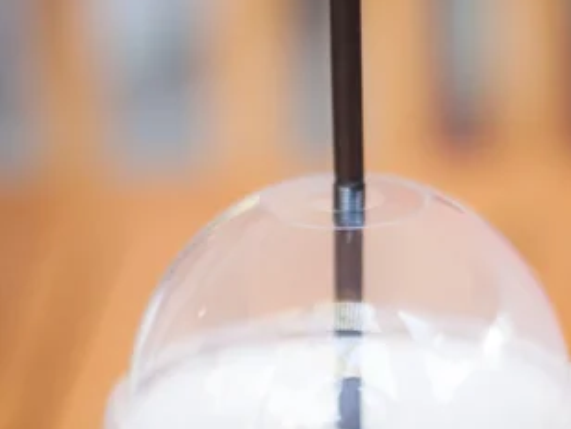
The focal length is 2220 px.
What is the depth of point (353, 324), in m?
0.459
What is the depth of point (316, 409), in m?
0.445
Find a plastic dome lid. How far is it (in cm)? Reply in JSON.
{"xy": [295, 363], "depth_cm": 45.9}
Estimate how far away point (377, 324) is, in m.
0.459
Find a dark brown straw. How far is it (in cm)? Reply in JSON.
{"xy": [349, 175], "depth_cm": 45.3}
